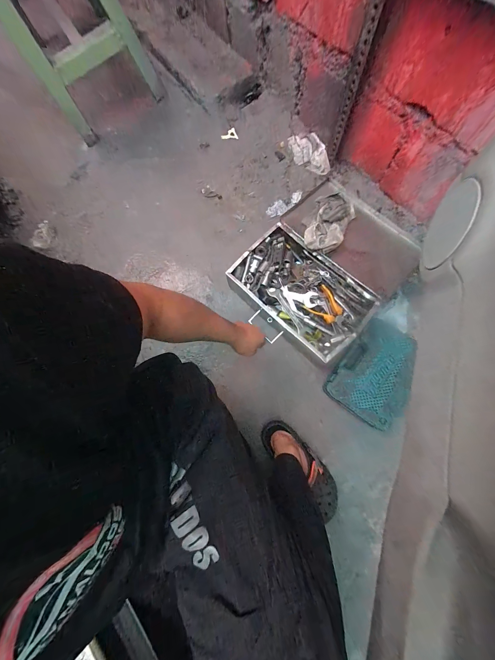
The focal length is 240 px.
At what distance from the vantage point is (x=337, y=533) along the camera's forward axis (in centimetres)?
67.1

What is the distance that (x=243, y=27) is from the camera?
85.8cm

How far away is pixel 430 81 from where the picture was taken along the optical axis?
0.565m

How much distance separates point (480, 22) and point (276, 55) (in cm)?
62.1

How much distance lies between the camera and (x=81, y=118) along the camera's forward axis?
0.997 metres

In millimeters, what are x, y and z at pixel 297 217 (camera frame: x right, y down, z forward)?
(158, -360, 775)

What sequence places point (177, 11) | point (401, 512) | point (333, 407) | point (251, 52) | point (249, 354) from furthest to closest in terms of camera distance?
point (177, 11) → point (251, 52) → point (333, 407) → point (249, 354) → point (401, 512)

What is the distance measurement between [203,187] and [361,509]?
45.95 inches

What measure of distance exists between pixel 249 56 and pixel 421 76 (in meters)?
0.673

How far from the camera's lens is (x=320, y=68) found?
2.464ft

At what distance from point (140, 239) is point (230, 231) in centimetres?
37.3

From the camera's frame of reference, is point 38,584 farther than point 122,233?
No

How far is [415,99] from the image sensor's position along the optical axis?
0.612 metres

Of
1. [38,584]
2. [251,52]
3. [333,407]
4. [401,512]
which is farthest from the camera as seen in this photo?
[251,52]

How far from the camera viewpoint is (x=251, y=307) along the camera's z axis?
0.841 meters

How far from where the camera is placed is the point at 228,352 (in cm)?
77.9

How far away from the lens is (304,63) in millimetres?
770

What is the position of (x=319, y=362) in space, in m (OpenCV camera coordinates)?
(0.217, 0.099, 0.735)

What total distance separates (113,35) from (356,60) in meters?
0.793

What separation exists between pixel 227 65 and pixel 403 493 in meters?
1.487

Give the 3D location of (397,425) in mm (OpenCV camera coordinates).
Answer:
(390, 247, 630)

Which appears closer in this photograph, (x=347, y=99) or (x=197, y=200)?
(x=347, y=99)

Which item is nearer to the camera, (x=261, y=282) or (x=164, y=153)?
(x=261, y=282)
